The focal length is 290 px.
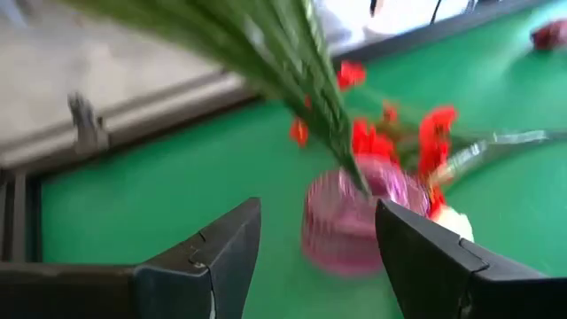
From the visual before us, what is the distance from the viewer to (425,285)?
0.237 feet

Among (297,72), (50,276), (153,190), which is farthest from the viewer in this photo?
(153,190)

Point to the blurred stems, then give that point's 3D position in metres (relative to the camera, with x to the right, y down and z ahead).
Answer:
[292, 53], at (0.002, -0.036, 0.094)

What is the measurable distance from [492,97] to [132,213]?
36.1 centimetres

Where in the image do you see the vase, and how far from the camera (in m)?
(345, 225), 0.138 m

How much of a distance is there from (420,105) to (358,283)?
195 mm

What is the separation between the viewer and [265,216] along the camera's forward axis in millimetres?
216

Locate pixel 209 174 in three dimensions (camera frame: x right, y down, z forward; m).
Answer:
(-0.064, 0.010, 0.239)

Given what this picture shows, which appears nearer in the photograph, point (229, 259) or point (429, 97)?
point (229, 259)

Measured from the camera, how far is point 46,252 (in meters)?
0.198

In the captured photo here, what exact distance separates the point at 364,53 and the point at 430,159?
17.7 centimetres

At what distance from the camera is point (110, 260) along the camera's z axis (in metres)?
0.195

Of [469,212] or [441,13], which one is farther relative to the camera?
[441,13]

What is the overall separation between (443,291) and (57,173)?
0.281 metres

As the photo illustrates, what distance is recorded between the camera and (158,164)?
0.245 meters

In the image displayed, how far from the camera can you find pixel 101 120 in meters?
0.258

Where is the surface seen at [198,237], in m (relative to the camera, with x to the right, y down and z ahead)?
(-0.023, 0.019, 0.075)

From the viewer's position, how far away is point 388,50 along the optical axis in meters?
0.348

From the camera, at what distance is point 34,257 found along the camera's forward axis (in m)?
0.192
